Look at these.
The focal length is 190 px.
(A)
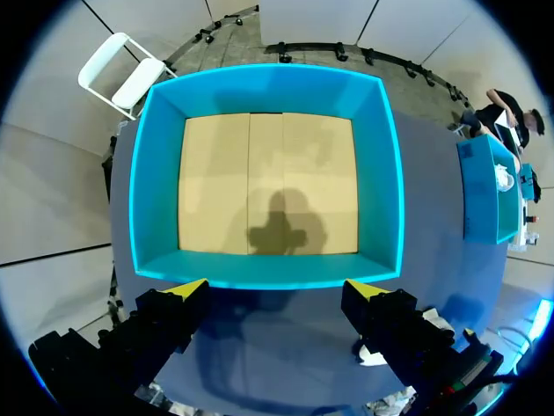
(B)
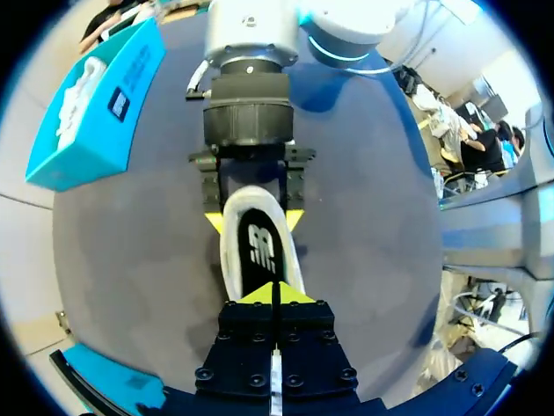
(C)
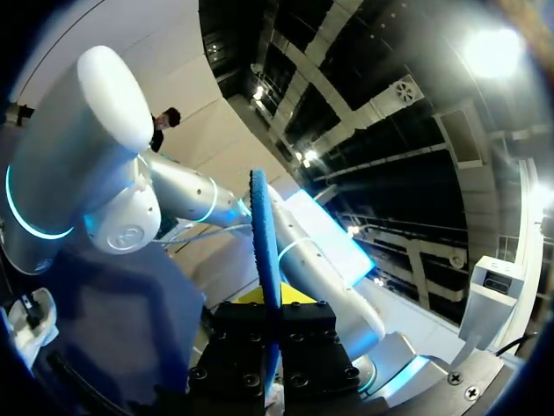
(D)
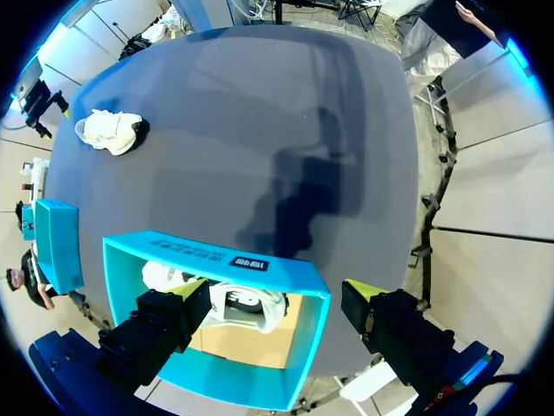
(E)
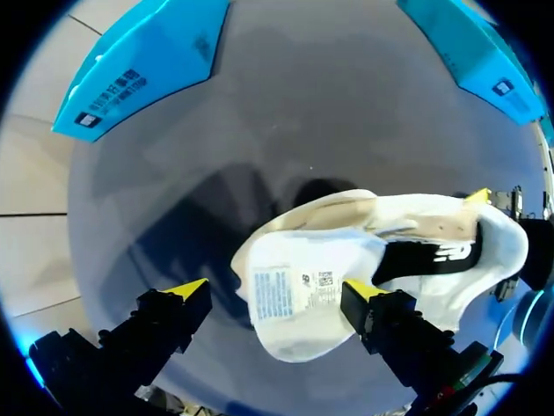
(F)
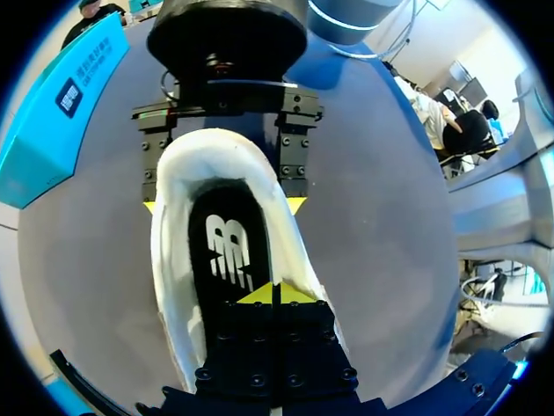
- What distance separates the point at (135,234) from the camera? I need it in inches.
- approx. 6.0 in
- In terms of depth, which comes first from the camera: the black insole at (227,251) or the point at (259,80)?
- the point at (259,80)
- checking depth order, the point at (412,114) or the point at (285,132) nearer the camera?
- the point at (285,132)
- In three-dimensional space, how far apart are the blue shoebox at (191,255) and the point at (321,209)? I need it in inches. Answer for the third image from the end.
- approx. 9.5 in
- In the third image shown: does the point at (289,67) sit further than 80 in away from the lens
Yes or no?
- yes
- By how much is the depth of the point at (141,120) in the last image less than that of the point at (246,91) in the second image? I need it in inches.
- 1.5 in
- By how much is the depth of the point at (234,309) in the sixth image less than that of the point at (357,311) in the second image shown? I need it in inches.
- 7.0 in
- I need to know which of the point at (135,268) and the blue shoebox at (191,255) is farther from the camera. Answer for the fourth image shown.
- the point at (135,268)
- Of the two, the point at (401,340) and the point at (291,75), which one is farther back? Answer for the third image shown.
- the point at (291,75)
